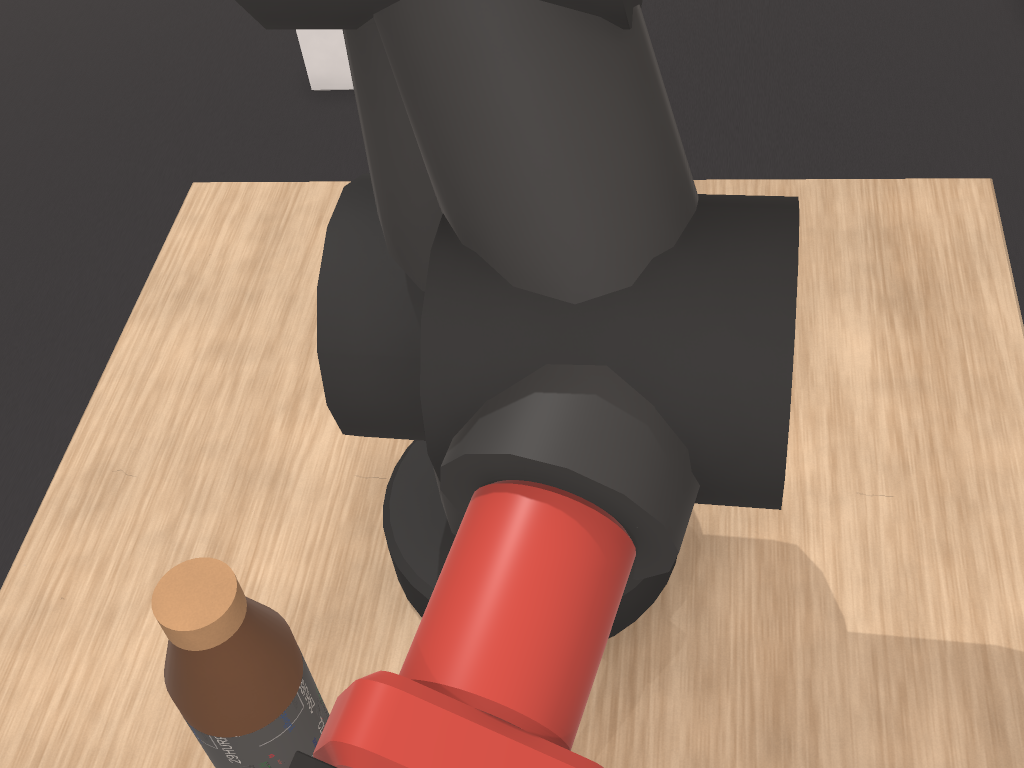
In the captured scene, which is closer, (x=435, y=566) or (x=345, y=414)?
(x=345, y=414)

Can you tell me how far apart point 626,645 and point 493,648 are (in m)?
0.218

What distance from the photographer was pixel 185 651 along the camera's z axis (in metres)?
0.428

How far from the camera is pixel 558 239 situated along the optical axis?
0.375 m

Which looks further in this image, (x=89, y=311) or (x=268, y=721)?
(x=89, y=311)

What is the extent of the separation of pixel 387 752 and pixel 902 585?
0.315m

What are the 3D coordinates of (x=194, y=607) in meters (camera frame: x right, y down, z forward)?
(-0.109, 0.077, 0.420)

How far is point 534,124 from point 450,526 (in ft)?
0.813

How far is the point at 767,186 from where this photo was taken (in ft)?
2.503

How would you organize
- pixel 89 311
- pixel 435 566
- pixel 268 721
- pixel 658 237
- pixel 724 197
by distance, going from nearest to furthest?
pixel 658 237 → pixel 724 197 → pixel 268 721 → pixel 435 566 → pixel 89 311

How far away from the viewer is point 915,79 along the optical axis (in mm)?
1832

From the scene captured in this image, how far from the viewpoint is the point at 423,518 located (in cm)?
57.3

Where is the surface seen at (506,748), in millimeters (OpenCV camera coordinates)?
(-2, 101, 339)

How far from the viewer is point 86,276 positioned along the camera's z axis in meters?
1.725

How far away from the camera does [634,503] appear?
1.206 ft

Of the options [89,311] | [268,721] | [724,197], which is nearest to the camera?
[724,197]

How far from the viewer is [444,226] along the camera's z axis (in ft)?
1.327

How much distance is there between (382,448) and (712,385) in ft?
1.008

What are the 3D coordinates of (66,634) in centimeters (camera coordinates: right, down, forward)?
(-21.6, 12.1, 59.2)

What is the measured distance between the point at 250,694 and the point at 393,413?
114mm

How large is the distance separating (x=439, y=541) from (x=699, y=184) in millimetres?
325

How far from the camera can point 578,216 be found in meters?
0.373
